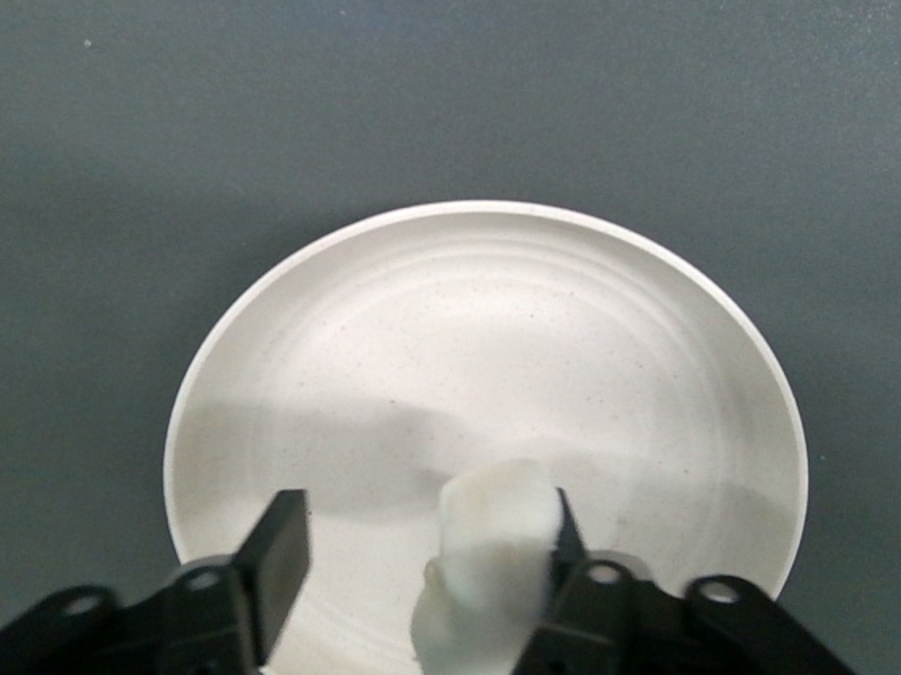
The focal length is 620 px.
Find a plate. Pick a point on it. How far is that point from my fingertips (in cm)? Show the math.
Where the fingertips would meet: pixel (422, 545), depth ≈ 16.4 cm
Plate: pixel (444, 339), depth ≈ 20.3 cm
Forward = object depth − fingertip depth = 20.3 − 16.4 = 3.9 cm
Right of the fingertips ≈ 0.5 cm
Down from the fingertips ≈ -5.3 cm
Straight-line distance = √(forward² + right² + down²) = √(3.9² + 0.5² + (-5.3)²) = 6.6 cm
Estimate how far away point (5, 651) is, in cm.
9.6
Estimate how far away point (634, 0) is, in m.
0.174
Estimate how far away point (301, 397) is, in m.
0.209
